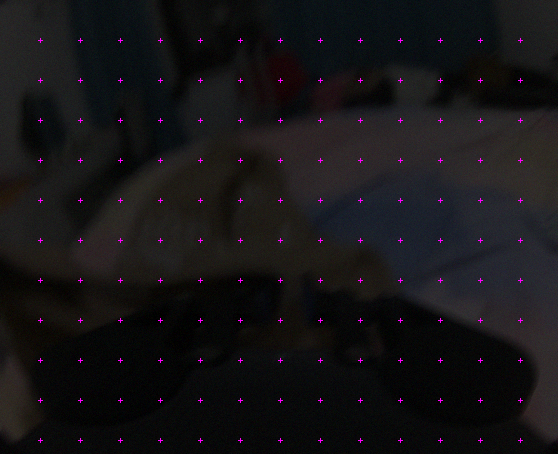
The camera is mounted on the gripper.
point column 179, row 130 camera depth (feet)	5.2
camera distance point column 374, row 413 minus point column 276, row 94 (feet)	-3.7
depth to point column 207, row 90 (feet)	4.9
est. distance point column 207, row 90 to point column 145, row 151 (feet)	1.9
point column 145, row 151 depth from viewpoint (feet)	4.4
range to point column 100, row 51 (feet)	4.0
